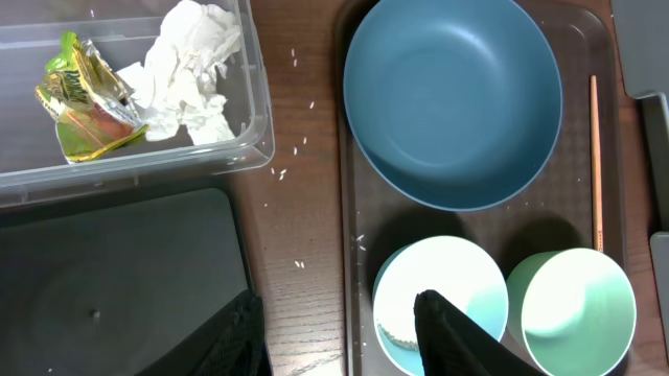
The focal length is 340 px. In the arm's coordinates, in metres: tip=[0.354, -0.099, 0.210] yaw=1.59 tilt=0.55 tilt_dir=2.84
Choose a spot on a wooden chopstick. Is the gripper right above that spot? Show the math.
Wooden chopstick: at (596, 147)
Spot straight below the gripper: (290, 240)
Offset right in the image: about 0.320 m
Offset up in the image: about 0.097 m
Image right, in the arm's axes = (cos(yaw), sin(yaw)) = (cos(1.59), sin(1.59)) = (-0.019, 1.000)
Image up, in the arm's axes = (-sin(yaw), cos(yaw)) = (-1.000, -0.019)
Move = offset right * image right + offset up * image up = 0.320 * (-0.019, 1.000) + 0.097 * (-1.000, -0.019) = (-0.103, 0.318) m
Target = tip + move = (0.354, -0.099) + (-0.103, 0.318) = (0.251, 0.219) m
Length of the move = sqrt((-0.103)^2 + 0.318^2) = 0.334 m
Lined up (within 0.02 m)? 0.334 >= 0.02, so no
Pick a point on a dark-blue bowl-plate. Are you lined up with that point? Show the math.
Dark-blue bowl-plate: at (454, 85)
Spot straight below the gripper: (290, 240)
Offset right in the image: about 0.157 m
Offset up in the image: about 0.152 m
Image right, in the arm's axes = (cos(yaw), sin(yaw)) = (cos(1.59), sin(1.59)) = (-0.019, 1.000)
Image up, in the arm's axes = (-sin(yaw), cos(yaw)) = (-1.000, -0.019)
Move = offset right * image right + offset up * image up = 0.157 * (-0.019, 1.000) + 0.152 * (-1.000, -0.019) = (-0.155, 0.154) m
Target = tip + move = (0.354, -0.099) + (-0.155, 0.154) = (0.199, 0.055) m
Length of the move = sqrt((-0.155)^2 + 0.154^2) = 0.218 m
Lined up (within 0.02 m)? 0.218 >= 0.02, so no
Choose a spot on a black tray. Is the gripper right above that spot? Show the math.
Black tray: at (539, 222)
Spot straight below the gripper: (290, 240)
Offset right in the image: about 0.254 m
Offset up in the image: about 0.016 m
Image right, in the arm's axes = (cos(yaw), sin(yaw)) = (cos(1.59), sin(1.59)) = (-0.019, 1.000)
Image up, in the arm's axes = (-sin(yaw), cos(yaw)) = (-1.000, -0.019)
Move = offset right * image right + offset up * image up = 0.254 * (-0.019, 1.000) + 0.016 * (-1.000, -0.019) = (-0.021, 0.254) m
Target = tip + move = (0.354, -0.099) + (-0.021, 0.254) = (0.333, 0.155) m
Length of the move = sqrt((-0.021)^2 + 0.254^2) = 0.255 m
Lined up (within 0.02 m)? 0.255 >= 0.02, so no
